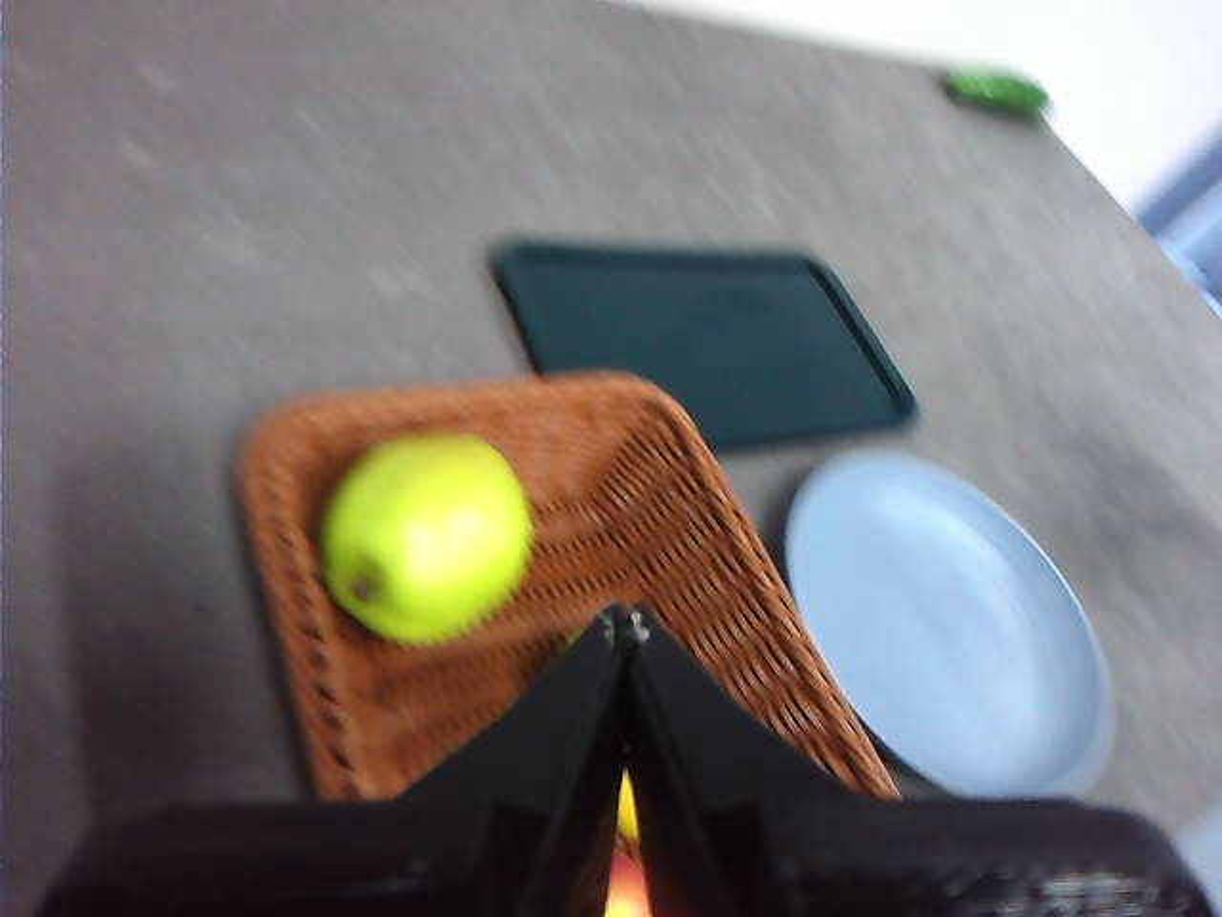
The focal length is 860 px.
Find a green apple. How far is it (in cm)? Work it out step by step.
Location: (426, 524)
Opposite edges: (321, 538), (531, 538)
Size in the image = 531 − 321 = 210 px
Actual size ≈ 7.5 cm
Depth = focal length × actual size ÷ size in the image = 860 × 7.5 ÷ 210 = 30.7 cm
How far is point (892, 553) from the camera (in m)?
0.502
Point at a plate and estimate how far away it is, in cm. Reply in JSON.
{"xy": [957, 639], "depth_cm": 48.2}
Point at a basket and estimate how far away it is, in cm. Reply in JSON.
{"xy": [638, 514], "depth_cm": 41.1}
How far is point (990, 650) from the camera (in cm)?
48.6
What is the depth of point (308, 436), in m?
0.323
